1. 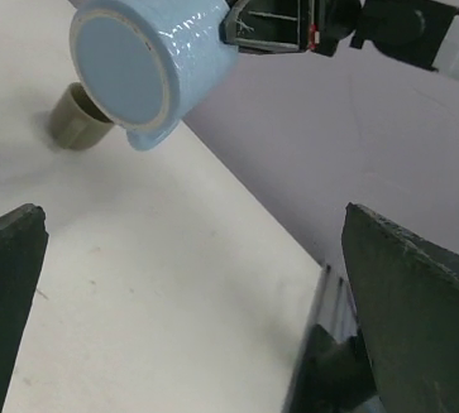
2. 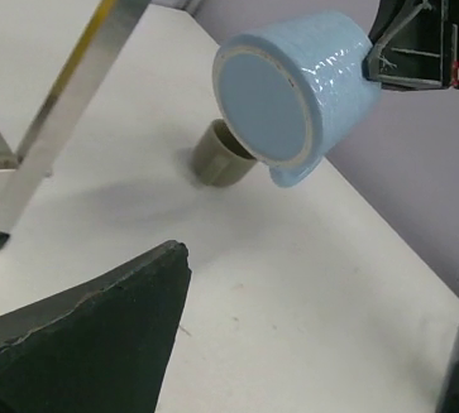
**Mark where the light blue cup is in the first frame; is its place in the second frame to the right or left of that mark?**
right

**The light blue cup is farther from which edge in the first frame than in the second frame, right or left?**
right

